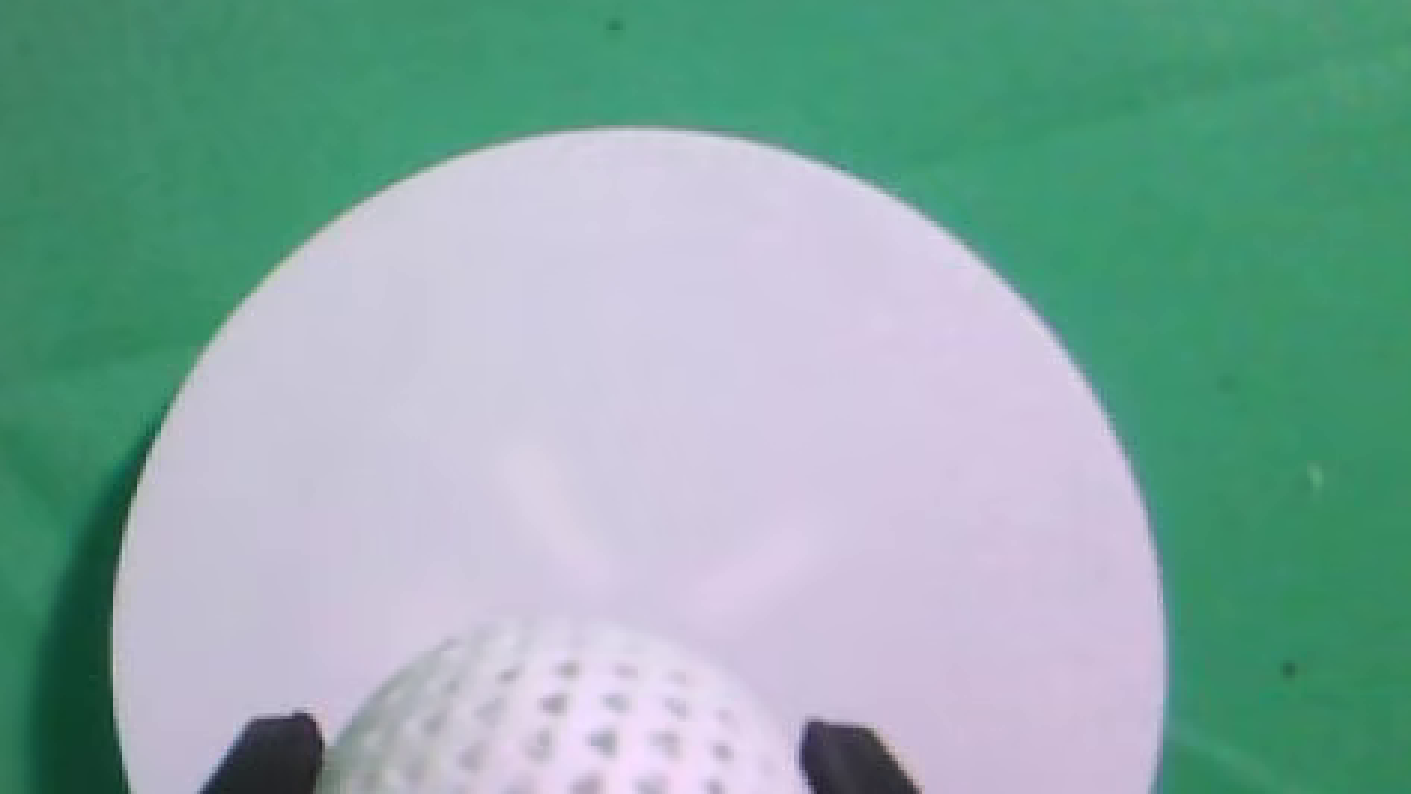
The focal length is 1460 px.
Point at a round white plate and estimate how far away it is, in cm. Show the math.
Position in the image: (678, 386)
Endpoints: (150, 453), (1155, 568)
Span in the image = √((1155 − 150)² + (568 − 453)²) = 1012 px
Actual span ≈ 11.6 cm
Distance = focal length × actual span ÷ span in the image = 1460 × 11.6 ÷ 1012 = 16.7 cm
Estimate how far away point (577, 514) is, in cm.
17.2
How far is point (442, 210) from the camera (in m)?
0.17
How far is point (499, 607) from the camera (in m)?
0.17
